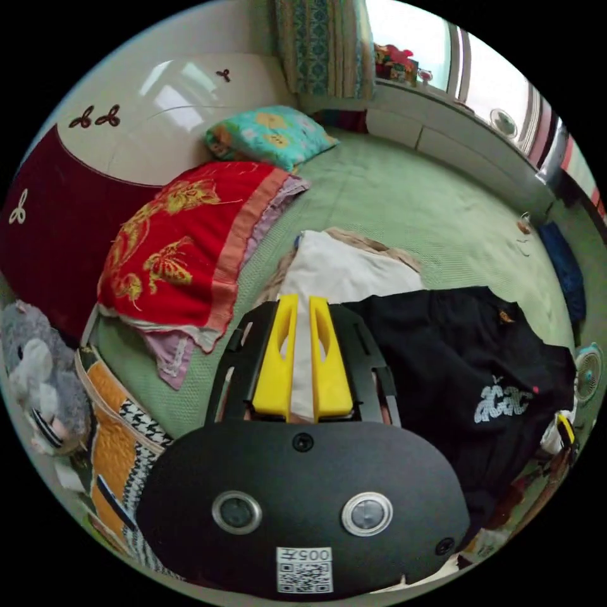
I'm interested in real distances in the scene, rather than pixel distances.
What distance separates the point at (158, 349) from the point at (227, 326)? 15.4 cm
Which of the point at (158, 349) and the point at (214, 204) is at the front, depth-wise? The point at (158, 349)
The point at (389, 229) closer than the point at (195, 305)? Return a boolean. False
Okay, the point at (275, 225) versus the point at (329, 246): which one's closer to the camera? The point at (329, 246)
